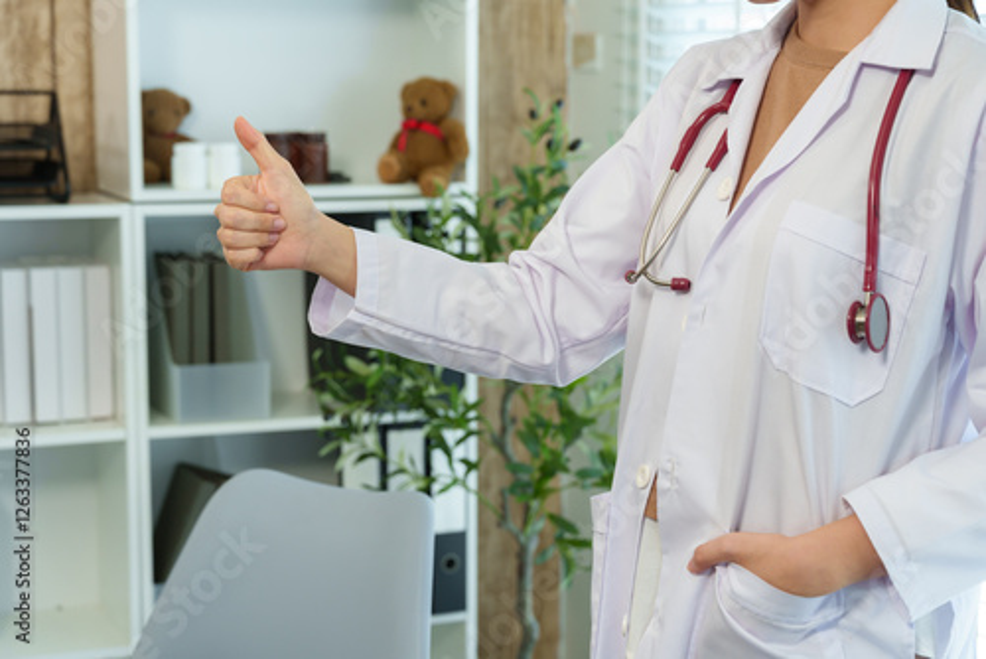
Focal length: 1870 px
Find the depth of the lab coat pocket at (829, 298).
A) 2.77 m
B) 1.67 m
B)
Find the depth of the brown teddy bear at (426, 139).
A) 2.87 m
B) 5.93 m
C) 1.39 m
A)
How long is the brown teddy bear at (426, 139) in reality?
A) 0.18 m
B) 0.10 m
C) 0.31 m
A)
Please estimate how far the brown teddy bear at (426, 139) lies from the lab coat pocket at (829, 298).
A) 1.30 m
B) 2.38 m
A)
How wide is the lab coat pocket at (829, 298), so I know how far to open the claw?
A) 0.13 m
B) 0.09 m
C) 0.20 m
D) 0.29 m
A)
